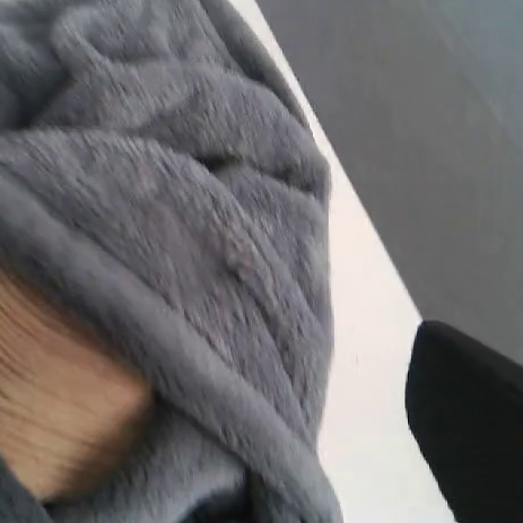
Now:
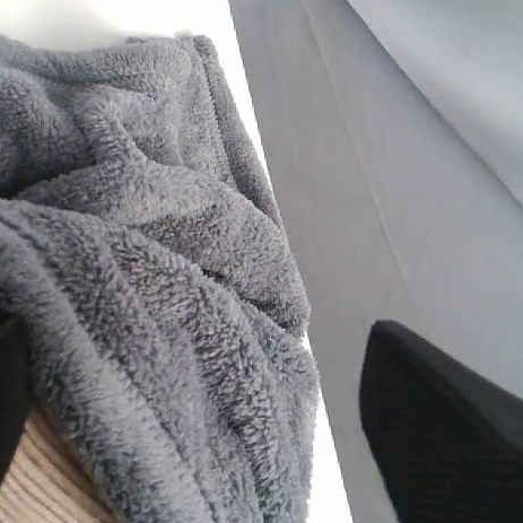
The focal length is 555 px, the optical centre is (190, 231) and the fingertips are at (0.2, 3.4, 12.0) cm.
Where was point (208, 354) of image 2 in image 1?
[189, 217]
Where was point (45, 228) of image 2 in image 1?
[9, 148]
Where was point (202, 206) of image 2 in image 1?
[185, 94]
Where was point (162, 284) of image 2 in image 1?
[128, 168]
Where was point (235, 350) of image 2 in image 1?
[210, 208]
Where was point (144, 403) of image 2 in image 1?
[121, 266]
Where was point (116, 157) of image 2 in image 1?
[85, 72]
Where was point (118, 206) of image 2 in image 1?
[103, 116]
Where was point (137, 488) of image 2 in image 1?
[120, 326]
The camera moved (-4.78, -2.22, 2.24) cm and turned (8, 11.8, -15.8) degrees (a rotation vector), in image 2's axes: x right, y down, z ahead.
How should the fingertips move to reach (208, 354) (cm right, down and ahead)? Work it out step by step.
Match in image 1: (189, 217)
Lens distortion: small
Without the rotation = (189, 217) rotated by (-8, -11.8, 15.8) degrees = (67, 279)
Parallax in x = 67 − 208 = -141 px
Pixels from centre = 67 − 190 = -123 px
Depth = (focal length × move right − pixels from centre × move ahead) ÷ parallax = (555 × (-4.78) − (-123) × 2.24) ÷ (-141) = (-2652.9 − (-275.52)) ÷ (-141) = -2377.38 ÷ (-141) = 16.9 cm
Right of the camera = (x − centre x) × depth ÷ focal length = (208 − 190) × 16.9 ÷ 555 = 0.5 cm
Down from the camera = (y − centre y) × depth ÷ focal length = (354 − 231) × 16.9 ÷ 555 = 3.7 cm
Offset = (right, down, depth) − fingertips = (0.5, 3.7, 16.9) − (0.2, 3.4, 12.0) = (0.3, 0.3, 4.9) cm
Between the fingers? no
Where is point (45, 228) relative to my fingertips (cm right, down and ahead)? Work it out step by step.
Match in image 1: (9, 148)
Lens distortion: small
Without the rotation = (9, 148) rotated by (-8, -11.8, 15.8) degrees = (-100, 156)
Parallax in x = -100 − 45 = -145 px
Pixels from centre = -100 − 190 = -290 px
Depth = (focal length × move right − pixels from centre × move ahead) ÷ parallax = (555 × (-4.78) − (-290) × 2.24) ÷ (-145) = (-2652.9 − (-649.6)) ÷ (-145) = -2003.3 ÷ (-145) = 13.8 cm
Right of the camera = (x − centre x) × depth ÷ focal length = (45 − 190) × 13.8 ÷ 555 = -3.6 cm
Down from the camera = (y − centre y) × depth ÷ focal length = (228 − 231) × 13.8 ÷ 555 = -0.1 cm
Offset = (right, down, depth) − fingertips = (-3.6, -0.1, 13.8) − (0.2, 3.4, 12.0) = (-3.8, -3.5, 1.8) cm
Between the fingers? no
